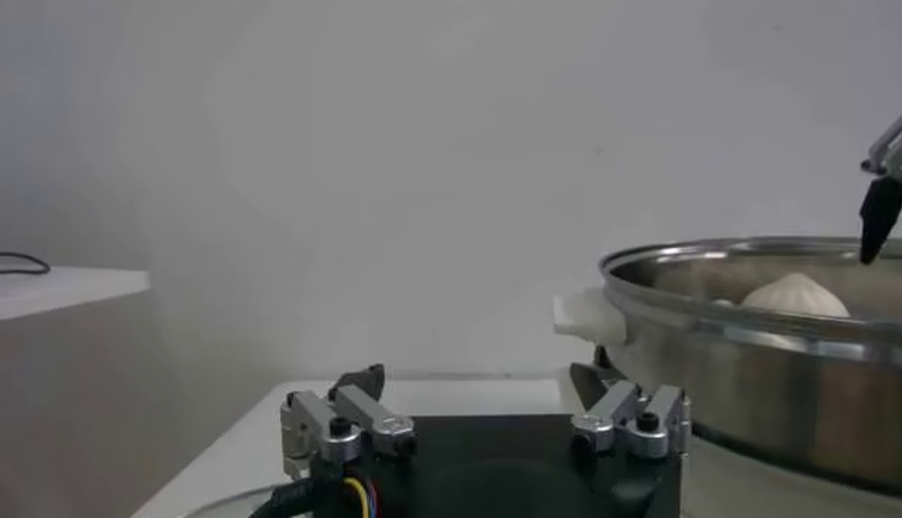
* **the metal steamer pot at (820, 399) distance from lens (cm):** 19
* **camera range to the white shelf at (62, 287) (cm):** 42
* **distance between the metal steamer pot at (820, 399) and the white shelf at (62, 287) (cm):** 56
